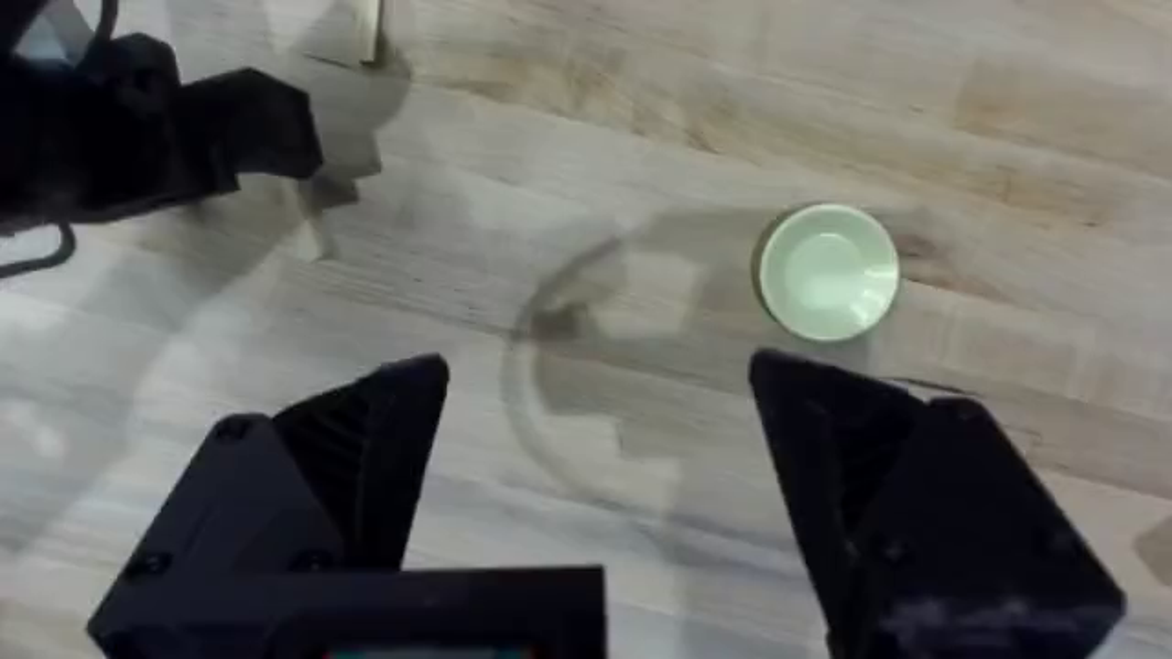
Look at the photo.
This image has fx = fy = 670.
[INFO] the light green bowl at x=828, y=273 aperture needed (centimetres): 8.2
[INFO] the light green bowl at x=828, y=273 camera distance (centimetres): 39.2
